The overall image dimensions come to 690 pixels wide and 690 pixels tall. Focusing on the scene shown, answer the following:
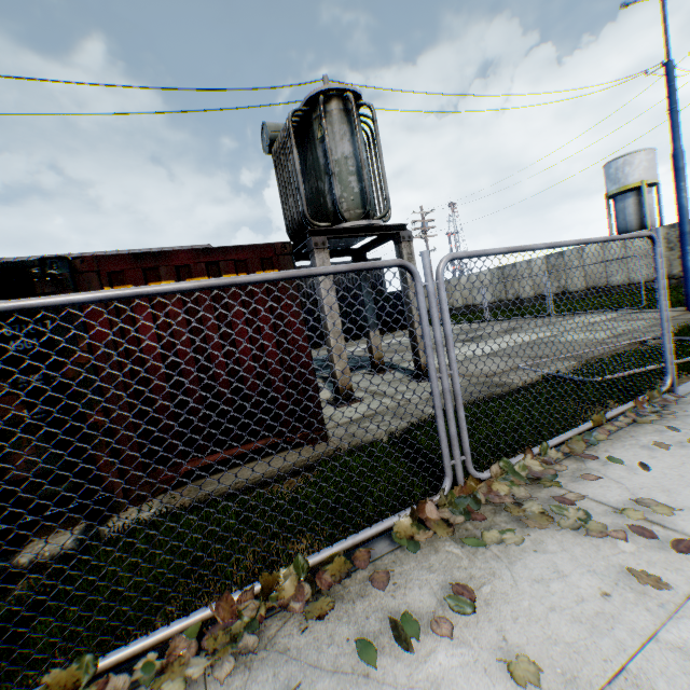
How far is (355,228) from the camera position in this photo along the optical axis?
293 inches

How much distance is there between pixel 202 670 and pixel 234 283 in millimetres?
2171

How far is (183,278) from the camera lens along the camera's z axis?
14.5 feet

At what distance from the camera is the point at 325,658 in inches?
74.0

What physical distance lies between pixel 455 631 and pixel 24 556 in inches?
165

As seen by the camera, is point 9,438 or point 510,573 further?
point 9,438

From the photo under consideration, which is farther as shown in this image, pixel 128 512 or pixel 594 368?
pixel 594 368

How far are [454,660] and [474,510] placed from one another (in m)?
1.20

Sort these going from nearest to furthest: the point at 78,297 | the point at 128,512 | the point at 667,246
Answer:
the point at 78,297 → the point at 128,512 → the point at 667,246

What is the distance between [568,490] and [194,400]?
4178 millimetres

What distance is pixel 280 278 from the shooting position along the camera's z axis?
232 cm

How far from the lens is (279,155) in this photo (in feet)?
26.9

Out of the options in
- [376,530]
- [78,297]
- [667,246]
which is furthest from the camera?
[667,246]

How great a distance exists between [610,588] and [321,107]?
8140mm

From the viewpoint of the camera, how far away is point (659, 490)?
2.77m

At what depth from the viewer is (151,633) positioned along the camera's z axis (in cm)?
202

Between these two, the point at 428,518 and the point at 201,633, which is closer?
the point at 201,633

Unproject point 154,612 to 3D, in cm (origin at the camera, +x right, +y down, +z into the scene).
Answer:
(-143, 201, 259)

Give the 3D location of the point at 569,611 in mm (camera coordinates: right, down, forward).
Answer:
(1235, 1466, 1896)

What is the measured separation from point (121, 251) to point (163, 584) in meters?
59.4

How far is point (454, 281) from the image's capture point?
3312 centimetres

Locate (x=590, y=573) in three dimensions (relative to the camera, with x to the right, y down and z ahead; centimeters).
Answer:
(151, 140, 212)

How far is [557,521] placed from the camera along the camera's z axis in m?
2.51
